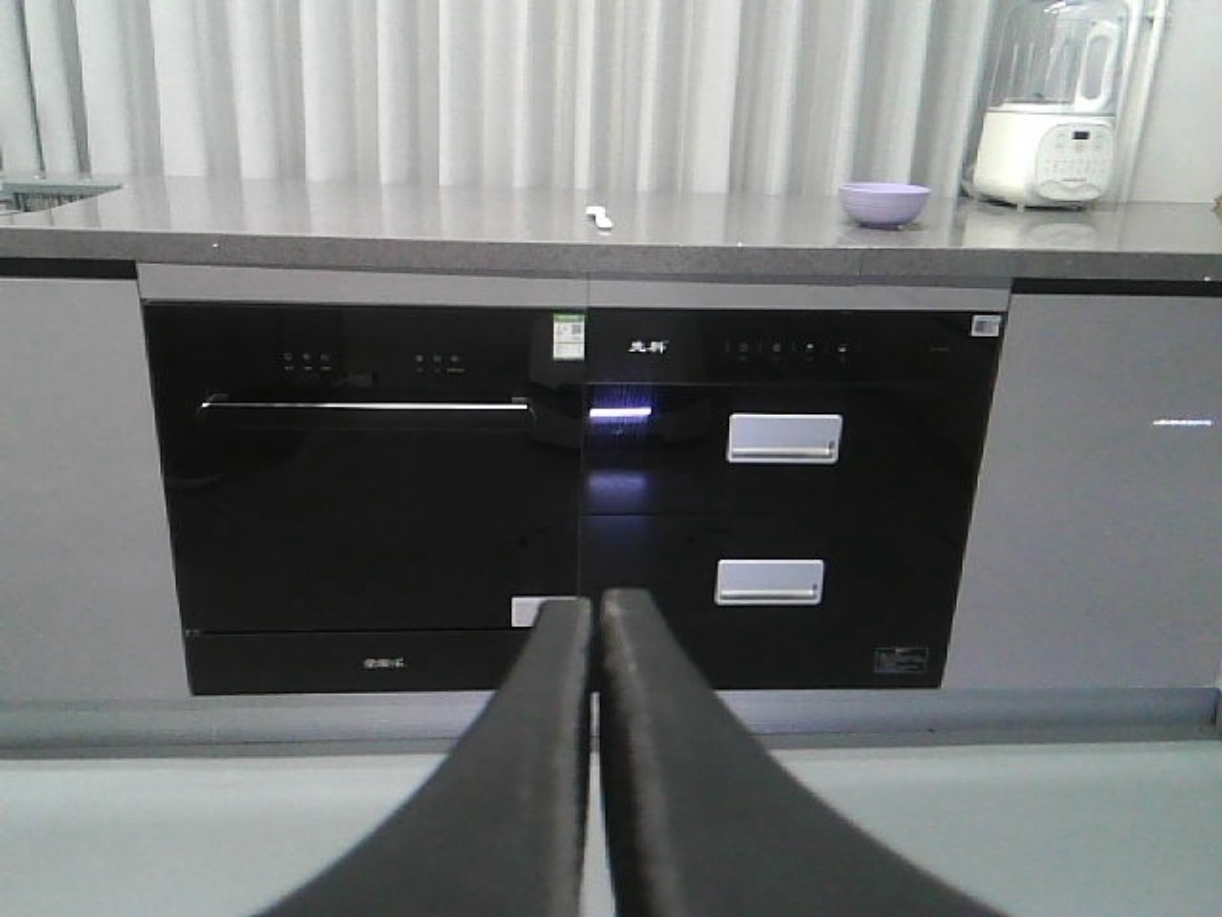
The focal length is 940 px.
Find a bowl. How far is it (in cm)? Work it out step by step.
Position in the image: (884, 205)
Edge pixels: (840, 201), (922, 208)
Apparent size = sqrt((922 - 840)**2 + (208 - 201)**2) = 82 px
Actual size ~ 11.6 cm
Depth = focal length * actual size / apparent size = 940 * 11.6 / 82 = 133.0 cm
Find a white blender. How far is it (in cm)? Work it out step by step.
Position in the image: (1045, 153)
Edge pixels: (990, 96), (1115, 108)
Apparent size = sqrt((1115 - 990)**2 + (108 - 96)**2) = 126 px
Actual size ~ 21.8 cm
Depth = focal length * actual size / apparent size = 940 * 21.8 / 126 = 162.6 cm
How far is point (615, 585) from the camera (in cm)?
143.2
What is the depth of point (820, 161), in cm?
186.5
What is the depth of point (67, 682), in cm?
143.5
